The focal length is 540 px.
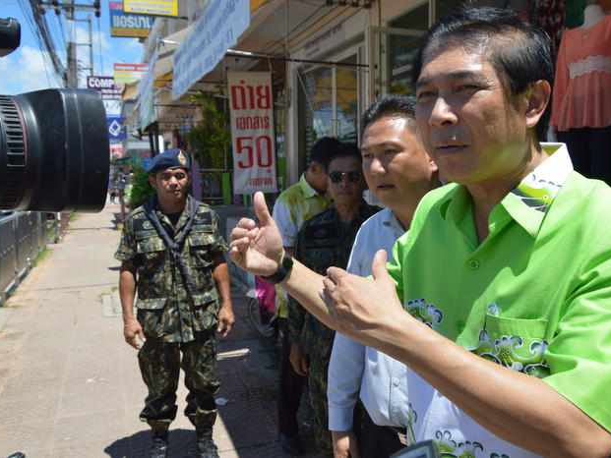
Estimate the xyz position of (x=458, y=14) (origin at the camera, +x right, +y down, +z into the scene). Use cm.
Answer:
(31, -44, 110)

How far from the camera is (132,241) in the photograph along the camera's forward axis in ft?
10.4

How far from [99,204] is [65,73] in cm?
2143

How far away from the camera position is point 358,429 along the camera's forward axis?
85.5 inches

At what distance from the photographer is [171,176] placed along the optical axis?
10.6ft

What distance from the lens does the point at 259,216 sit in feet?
4.52

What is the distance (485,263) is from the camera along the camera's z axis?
104cm

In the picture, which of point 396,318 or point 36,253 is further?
point 36,253

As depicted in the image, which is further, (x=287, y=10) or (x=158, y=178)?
(x=287, y=10)

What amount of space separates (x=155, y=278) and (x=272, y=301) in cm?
134

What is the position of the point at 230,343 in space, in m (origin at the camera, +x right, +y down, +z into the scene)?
(-0.76, 1.16, 5.48)

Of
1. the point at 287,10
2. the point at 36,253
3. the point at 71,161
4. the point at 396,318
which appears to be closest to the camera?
the point at 396,318

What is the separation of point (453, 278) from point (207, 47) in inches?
155

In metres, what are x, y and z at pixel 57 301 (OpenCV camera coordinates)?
(-3.37, 0.98, 7.35)

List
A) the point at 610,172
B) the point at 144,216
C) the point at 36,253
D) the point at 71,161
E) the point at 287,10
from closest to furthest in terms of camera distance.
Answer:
1. the point at 71,161
2. the point at 610,172
3. the point at 144,216
4. the point at 287,10
5. the point at 36,253

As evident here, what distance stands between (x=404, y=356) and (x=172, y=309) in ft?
8.06

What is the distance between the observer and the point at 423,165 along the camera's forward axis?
6.30ft

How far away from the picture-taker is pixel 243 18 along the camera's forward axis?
346 centimetres

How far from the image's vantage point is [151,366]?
3.14 m

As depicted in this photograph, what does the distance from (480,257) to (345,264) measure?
153cm

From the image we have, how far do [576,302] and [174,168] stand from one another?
2.72 m

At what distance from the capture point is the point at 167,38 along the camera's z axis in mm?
8588

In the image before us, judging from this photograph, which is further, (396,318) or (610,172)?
(610,172)
